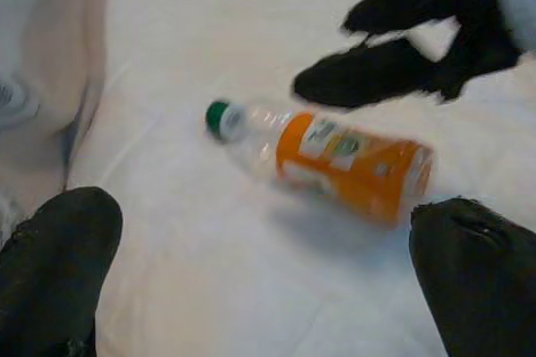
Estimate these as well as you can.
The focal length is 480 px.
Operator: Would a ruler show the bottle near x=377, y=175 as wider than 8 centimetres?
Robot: No.
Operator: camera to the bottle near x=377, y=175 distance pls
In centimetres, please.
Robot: 30.2 centimetres.
